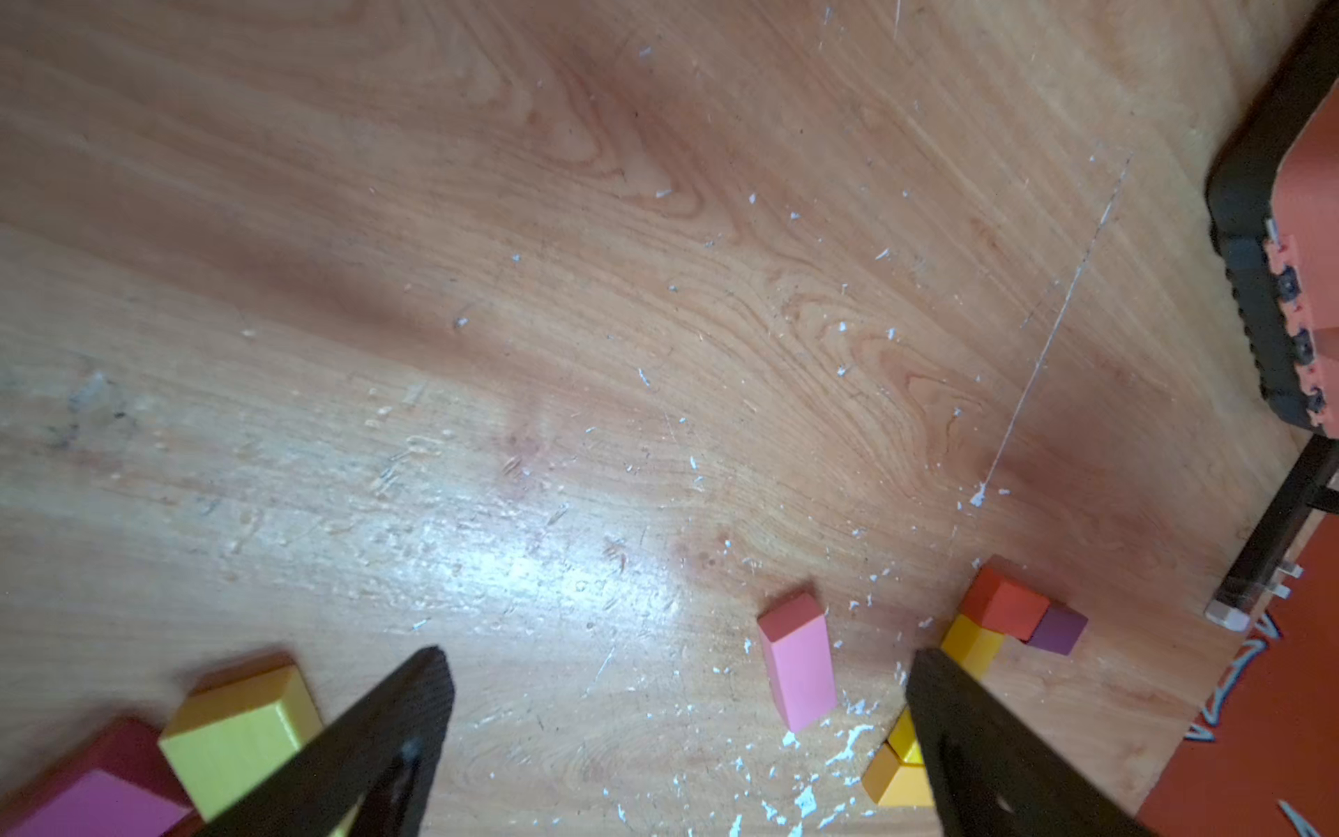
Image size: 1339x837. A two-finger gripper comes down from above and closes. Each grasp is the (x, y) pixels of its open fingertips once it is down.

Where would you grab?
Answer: [[748, 684], [834, 633]]

